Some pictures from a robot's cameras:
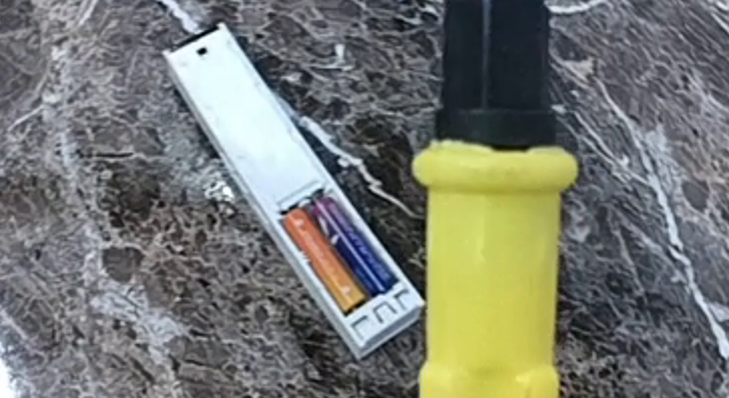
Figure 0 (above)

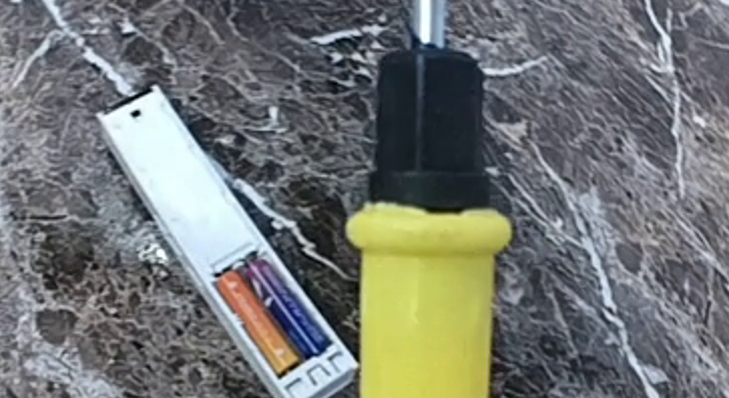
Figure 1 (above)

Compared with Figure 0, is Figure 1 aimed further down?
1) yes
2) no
2

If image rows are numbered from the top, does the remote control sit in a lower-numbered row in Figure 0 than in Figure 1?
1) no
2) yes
2

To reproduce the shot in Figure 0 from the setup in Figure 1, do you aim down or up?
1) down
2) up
1

